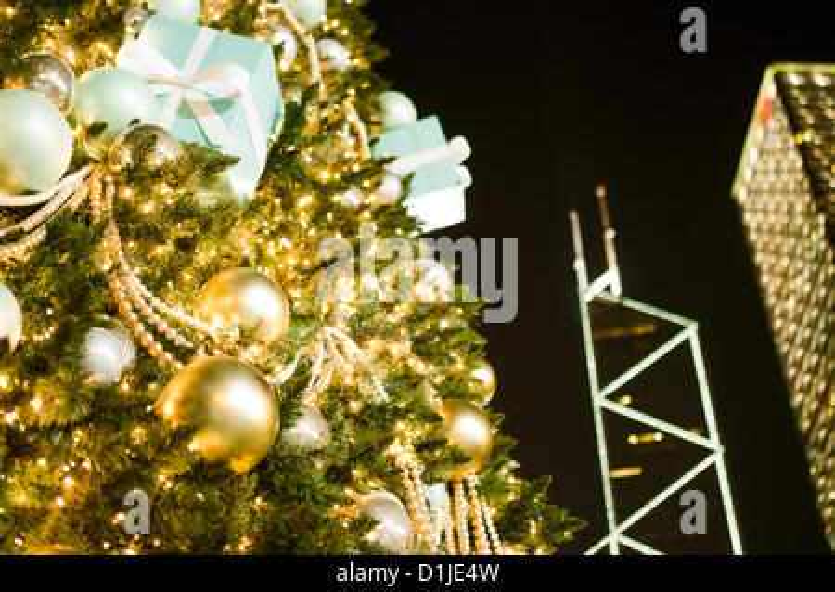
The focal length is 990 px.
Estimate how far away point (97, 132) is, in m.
1.275
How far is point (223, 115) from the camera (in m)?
1.441
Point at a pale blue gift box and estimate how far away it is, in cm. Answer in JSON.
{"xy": [227, 110], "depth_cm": 144.4}
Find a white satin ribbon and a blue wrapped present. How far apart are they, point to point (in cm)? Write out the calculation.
White satin ribbon: pixel (197, 88), depth ≈ 143.2 cm
Blue wrapped present: pixel (212, 91), depth ≈ 143.5 cm
Difference across the image ≈ 2.1 cm
Depth difference = 143.5 - 143.2 = 0.3 cm
Straight-line distance = √(difference across the image² + depth difference²) = √(2.1² + 0.3²) = 2.1 cm
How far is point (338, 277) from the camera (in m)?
1.511
